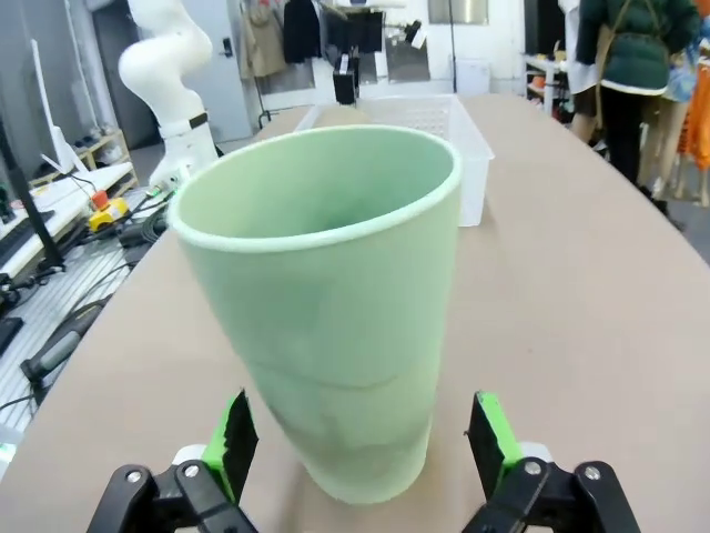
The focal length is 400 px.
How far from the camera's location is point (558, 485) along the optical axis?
8.3 centimetres

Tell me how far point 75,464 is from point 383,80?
389.9 centimetres

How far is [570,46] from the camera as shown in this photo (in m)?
1.612

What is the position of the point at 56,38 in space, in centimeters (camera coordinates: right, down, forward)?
(-231.2, -187.1, 206.1)

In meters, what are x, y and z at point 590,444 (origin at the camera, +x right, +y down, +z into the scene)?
(0.130, 0.090, 0.185)

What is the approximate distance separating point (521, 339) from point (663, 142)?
6.905 ft

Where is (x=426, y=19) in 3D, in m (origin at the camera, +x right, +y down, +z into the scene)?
(0.637, -2.386, 3.113)

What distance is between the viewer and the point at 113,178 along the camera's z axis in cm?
99.9

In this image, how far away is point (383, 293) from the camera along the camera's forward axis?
0.290 ft

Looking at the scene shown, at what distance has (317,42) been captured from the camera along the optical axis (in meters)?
3.174

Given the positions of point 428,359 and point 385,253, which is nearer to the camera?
point 385,253

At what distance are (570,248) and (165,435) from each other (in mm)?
358

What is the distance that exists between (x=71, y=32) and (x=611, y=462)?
386.6 centimetres

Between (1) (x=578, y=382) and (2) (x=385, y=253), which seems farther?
(1) (x=578, y=382)

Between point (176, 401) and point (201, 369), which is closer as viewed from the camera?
point (176, 401)

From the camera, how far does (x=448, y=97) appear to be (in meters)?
0.539

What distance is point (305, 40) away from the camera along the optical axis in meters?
3.168

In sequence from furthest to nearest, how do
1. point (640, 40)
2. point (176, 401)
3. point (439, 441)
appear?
point (640, 40) → point (176, 401) → point (439, 441)

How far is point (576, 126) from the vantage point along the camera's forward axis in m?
1.959

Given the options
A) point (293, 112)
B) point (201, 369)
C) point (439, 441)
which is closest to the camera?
point (439, 441)

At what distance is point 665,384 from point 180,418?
317 millimetres

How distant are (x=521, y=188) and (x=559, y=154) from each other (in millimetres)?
147

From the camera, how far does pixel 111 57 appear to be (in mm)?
3287
